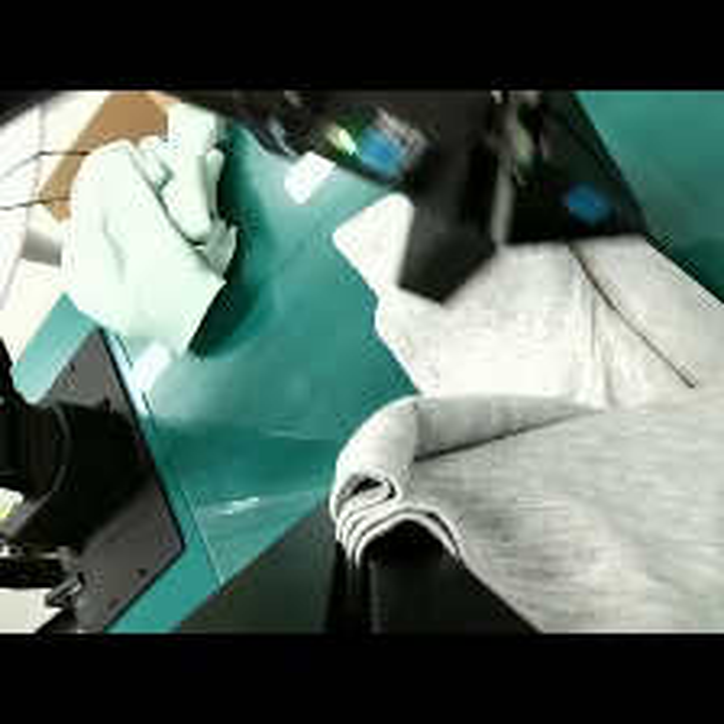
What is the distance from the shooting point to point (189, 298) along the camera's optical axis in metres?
0.589

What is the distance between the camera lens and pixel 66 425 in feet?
2.060

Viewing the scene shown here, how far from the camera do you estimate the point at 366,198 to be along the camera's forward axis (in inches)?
20.13

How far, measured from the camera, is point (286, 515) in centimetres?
53.3

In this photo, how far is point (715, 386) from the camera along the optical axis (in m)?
0.334

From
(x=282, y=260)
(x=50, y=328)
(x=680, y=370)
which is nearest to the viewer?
(x=680, y=370)

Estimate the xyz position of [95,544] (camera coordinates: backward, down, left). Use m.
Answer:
(-0.688, 0.132, 0.203)

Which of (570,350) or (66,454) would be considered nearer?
(570,350)

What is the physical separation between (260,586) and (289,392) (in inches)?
16.90

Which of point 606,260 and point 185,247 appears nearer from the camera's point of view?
point 606,260

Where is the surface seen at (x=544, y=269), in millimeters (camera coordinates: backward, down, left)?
(-402, -72, -125)

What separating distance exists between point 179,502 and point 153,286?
180 mm

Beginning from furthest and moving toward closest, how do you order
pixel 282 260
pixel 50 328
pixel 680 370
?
pixel 50 328, pixel 282 260, pixel 680 370

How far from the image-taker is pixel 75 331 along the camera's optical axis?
758 millimetres

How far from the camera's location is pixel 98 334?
72.7 cm

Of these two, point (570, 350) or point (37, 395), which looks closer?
point (570, 350)

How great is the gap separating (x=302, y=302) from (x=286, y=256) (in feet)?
0.139

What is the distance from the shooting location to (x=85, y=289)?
2.026ft

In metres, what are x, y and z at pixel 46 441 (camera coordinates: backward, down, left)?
(-0.621, 0.033, 0.224)

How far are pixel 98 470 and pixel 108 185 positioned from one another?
0.790 feet

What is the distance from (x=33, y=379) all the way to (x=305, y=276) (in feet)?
1.316

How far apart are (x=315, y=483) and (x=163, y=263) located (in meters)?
0.220

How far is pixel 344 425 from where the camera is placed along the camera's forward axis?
1.656 ft
